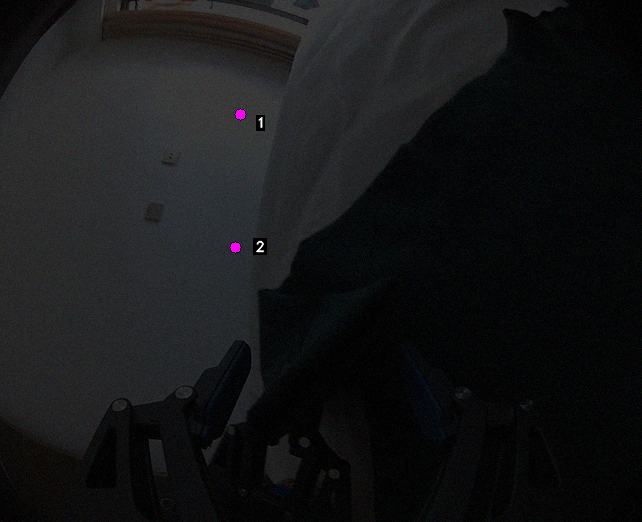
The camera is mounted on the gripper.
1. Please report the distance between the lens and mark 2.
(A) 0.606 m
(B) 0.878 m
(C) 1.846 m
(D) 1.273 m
D
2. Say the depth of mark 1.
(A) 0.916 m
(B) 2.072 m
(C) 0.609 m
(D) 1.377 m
D
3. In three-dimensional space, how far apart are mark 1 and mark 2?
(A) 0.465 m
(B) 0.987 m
B
